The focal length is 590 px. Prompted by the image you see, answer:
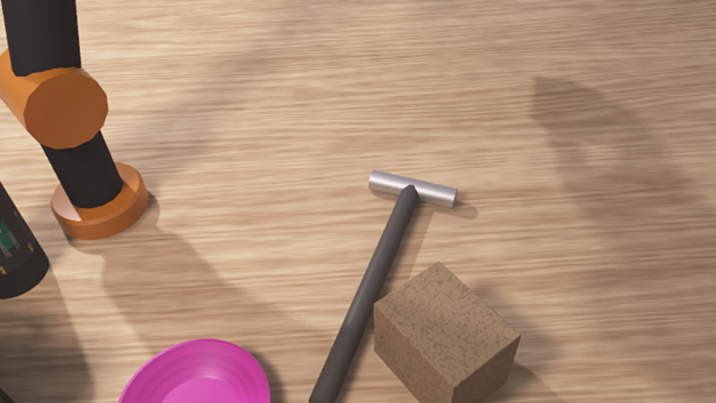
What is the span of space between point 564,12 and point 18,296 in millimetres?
985

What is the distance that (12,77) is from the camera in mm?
598

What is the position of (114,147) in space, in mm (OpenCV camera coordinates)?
(-356, -79, 854)

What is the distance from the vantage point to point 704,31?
1.027 metres

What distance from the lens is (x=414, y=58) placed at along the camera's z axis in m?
0.996

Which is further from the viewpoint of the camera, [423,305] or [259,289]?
[259,289]

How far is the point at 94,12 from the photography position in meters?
1.148

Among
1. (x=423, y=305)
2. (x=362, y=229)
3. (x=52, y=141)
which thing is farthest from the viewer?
(x=362, y=229)

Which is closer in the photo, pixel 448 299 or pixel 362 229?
pixel 448 299

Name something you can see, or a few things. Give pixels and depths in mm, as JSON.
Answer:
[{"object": "box", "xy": [444, 343], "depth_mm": 519}, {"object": "hammer", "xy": [375, 278], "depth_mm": 646}]

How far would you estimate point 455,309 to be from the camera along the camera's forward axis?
54.3 cm

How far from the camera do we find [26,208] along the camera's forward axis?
770 mm

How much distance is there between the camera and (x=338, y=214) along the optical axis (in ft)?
2.457

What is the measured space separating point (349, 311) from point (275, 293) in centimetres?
9.7

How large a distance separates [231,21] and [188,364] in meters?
0.722

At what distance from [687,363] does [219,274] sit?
1.643 ft

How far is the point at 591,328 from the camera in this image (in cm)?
62.5

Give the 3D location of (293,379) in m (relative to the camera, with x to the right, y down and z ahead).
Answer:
(-0.065, 0.178, 0.592)
